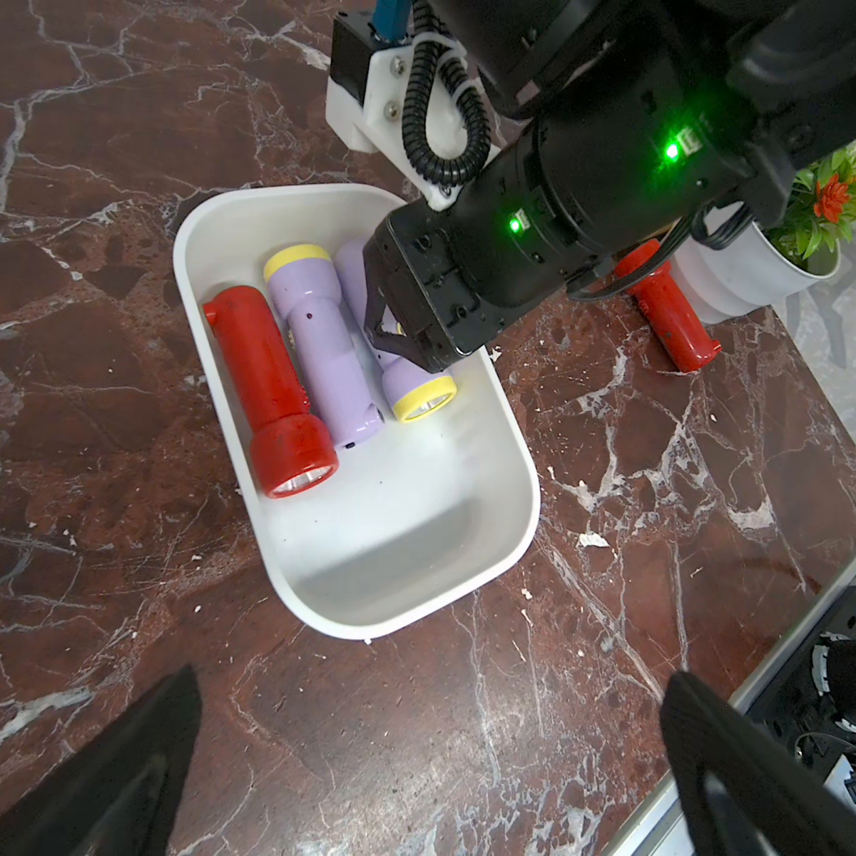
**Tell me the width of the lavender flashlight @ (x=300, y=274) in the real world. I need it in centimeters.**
Roughly 3 centimeters.

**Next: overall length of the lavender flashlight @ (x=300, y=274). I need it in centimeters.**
Roughly 12 centimeters.

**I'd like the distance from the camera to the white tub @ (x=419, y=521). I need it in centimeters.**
Roughly 32 centimeters.

